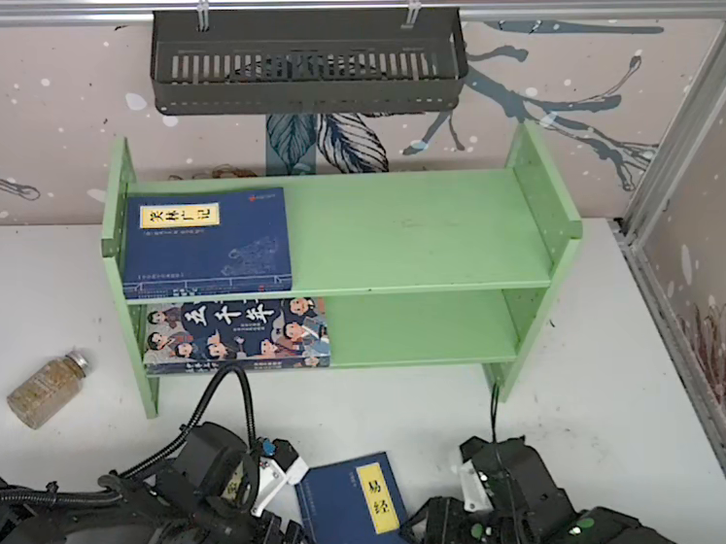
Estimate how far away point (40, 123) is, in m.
1.098
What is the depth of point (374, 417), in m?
0.991
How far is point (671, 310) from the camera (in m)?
1.170
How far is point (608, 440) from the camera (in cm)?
97.8
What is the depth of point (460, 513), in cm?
78.5
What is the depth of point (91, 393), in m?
1.011
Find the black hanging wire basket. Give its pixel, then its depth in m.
(207, 61), 0.953 m
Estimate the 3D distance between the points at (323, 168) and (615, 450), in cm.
61.4
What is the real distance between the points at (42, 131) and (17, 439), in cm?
47.4
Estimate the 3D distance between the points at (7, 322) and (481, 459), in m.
0.735
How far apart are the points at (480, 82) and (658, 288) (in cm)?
48.1
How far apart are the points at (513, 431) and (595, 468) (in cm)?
11.3
